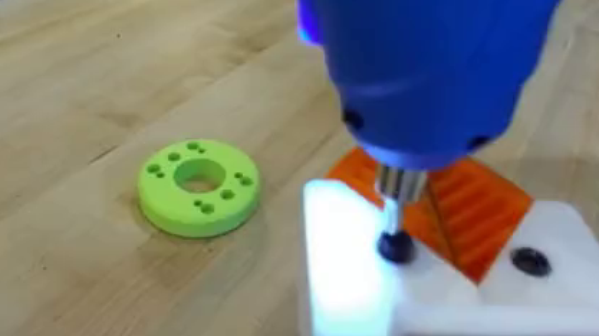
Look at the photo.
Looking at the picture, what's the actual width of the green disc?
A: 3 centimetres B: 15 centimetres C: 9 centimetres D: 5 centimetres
C
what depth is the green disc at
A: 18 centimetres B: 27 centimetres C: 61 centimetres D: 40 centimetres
D
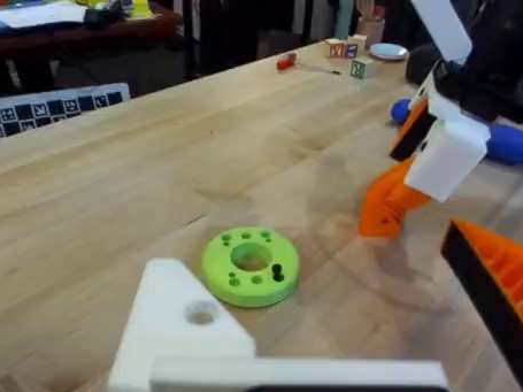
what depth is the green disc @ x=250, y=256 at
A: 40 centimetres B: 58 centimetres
A
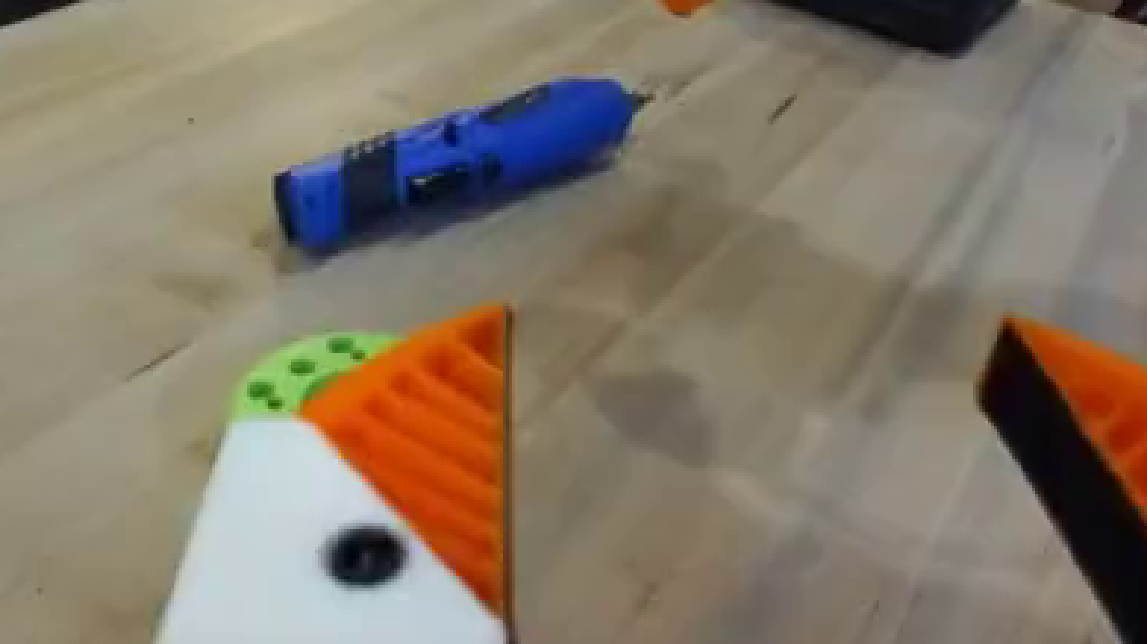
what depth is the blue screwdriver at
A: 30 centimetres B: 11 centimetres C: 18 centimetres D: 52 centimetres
D
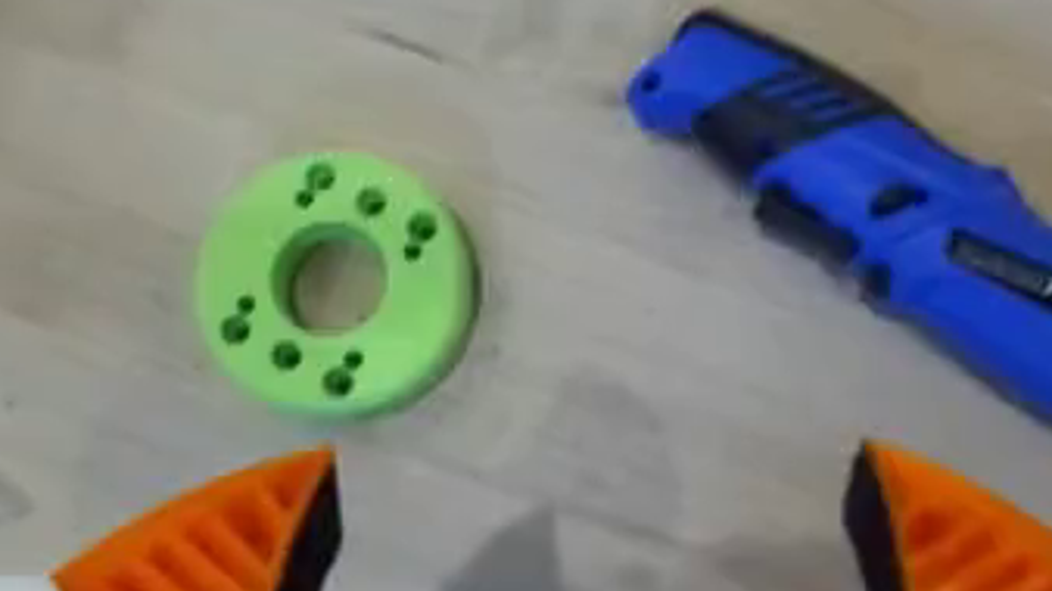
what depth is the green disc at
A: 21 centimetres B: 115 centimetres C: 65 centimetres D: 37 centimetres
D
